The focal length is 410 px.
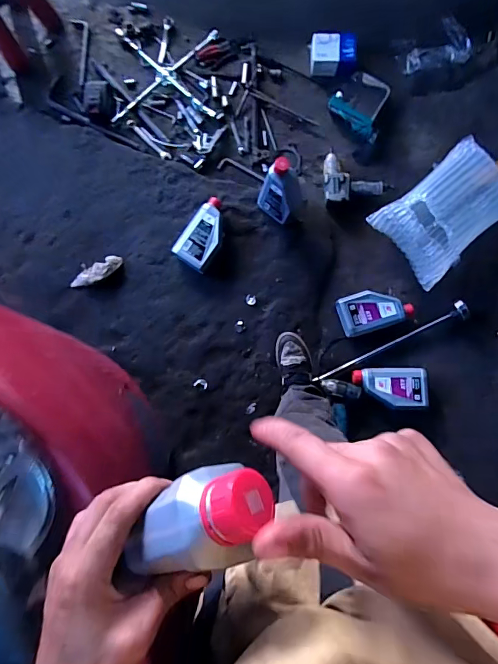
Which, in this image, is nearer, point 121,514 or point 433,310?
point 121,514

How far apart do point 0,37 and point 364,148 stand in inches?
52.07

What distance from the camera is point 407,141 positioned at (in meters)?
1.55

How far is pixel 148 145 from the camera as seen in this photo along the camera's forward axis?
1.48m

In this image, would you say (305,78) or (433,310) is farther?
(305,78)

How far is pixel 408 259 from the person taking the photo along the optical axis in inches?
53.33

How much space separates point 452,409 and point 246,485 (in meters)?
1.55

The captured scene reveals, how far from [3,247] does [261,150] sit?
98.8 centimetres

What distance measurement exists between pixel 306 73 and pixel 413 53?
0.38 m

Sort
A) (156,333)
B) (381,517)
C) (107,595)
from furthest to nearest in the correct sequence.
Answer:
(156,333)
(107,595)
(381,517)

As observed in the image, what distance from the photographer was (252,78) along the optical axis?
146.7cm

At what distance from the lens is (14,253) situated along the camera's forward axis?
1.51 metres

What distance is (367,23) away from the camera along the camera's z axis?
144.8cm

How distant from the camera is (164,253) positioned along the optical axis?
1523 mm

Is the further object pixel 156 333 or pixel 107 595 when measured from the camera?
pixel 156 333

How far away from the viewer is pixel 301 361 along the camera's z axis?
1278mm

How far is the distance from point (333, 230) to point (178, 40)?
2.881 ft

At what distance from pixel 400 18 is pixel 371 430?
1406 mm

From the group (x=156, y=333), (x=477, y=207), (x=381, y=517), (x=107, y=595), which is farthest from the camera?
(x=156, y=333)

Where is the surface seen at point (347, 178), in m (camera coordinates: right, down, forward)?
(0.324, -0.504, 1.366)

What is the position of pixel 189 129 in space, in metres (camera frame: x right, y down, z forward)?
(-0.212, -0.722, 1.477)

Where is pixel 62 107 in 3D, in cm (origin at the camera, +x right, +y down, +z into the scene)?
(-66.8, -80.5, 148.5)

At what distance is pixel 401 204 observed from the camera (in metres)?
1.30
